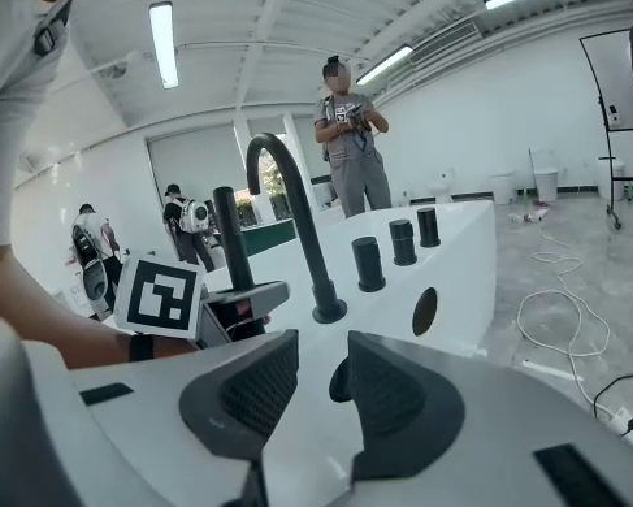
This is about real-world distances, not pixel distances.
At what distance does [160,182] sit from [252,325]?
362.5 cm

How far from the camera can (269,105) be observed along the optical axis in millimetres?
3096

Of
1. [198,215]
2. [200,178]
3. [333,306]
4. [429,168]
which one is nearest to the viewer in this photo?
[333,306]

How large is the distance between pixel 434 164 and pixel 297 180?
438.9 cm

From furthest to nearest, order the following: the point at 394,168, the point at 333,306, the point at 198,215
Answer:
1. the point at 394,168
2. the point at 198,215
3. the point at 333,306

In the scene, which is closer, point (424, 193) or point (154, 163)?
point (154, 163)

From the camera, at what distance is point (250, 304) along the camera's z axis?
8.35 inches

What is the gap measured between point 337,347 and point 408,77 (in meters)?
4.527

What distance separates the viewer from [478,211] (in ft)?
1.750

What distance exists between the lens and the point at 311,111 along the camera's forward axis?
354.2cm

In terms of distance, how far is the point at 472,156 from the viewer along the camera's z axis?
2.733m

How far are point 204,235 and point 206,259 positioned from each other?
14.29 inches

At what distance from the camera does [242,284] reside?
9.39 inches

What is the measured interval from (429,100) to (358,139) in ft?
10.781

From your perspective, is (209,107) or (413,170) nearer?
(209,107)

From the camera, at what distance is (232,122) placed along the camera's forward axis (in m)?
2.955

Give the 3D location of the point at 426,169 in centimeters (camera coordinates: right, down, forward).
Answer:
(236.8, -177.4, 362.4)

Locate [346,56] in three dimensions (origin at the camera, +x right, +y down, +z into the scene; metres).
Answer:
(0.421, -2.887, 2.074)

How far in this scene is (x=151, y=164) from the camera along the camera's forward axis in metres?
2.461

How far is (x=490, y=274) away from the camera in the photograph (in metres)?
0.636

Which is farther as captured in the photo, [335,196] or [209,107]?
[335,196]

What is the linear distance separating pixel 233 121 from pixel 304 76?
4.912 feet

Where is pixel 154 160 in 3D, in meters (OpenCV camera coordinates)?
(-2.666, -1.459, 2.476)
